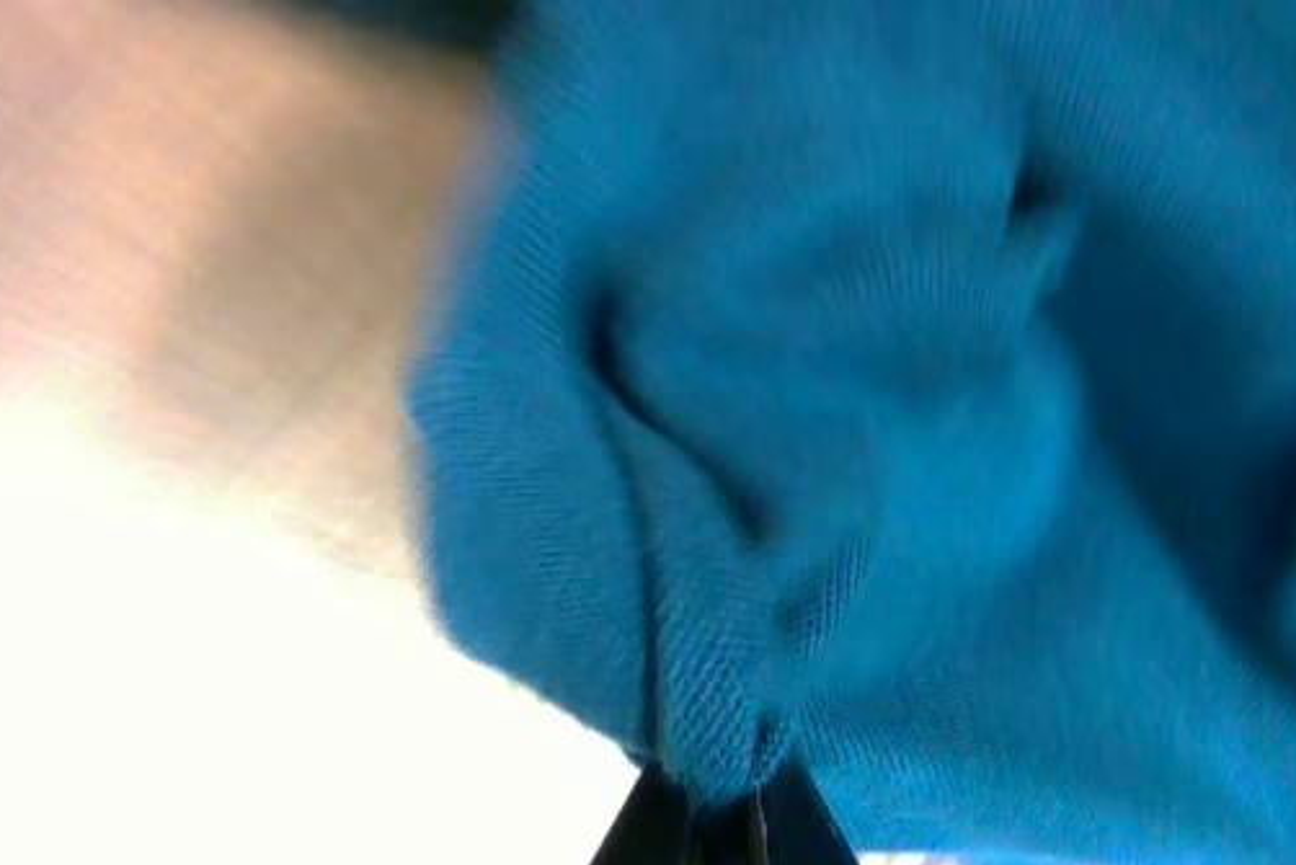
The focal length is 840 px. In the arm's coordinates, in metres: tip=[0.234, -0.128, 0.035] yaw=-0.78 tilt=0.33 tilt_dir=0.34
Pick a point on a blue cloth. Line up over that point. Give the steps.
Blue cloth: pixel (979, 386)
Where the gripper would land: (678, 639)
Error right in the image: about 0.050 m
Error up in the image: about 0.042 m
Image right, in the arm's axes = (cos(yaw), sin(yaw)) = (cos(-0.78), sin(-0.78)) = (0.711, -0.703)
Image up, in the arm's axes = (-sin(yaw), cos(yaw)) = (0.703, 0.711)
Move = error right * image right + error up * image up = 0.050 * (0.711, -0.703) + 0.042 * (0.703, 0.711) = (0.065, -0.005) m
New position = tip + move = (0.234, -0.128) + (0.065, -0.005) = (0.299, -0.133) m
Distance to move = sqrt(0.065^2 + (-0.005)^2) = 0.065 m
Lined up already (within 0.02 m)? 0.065 >= 0.02, so no
